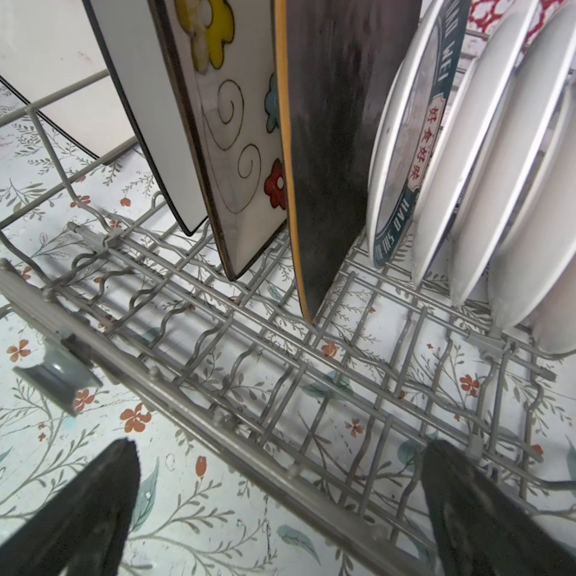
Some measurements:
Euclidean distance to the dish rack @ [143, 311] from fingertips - 0.18 m
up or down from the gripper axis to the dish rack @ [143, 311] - down
